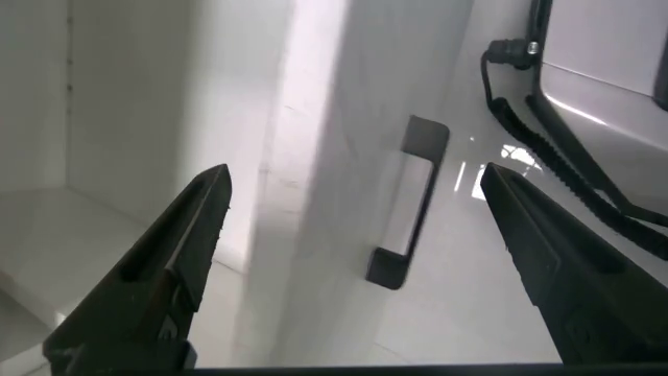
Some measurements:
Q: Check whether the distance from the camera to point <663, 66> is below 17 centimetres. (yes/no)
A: no
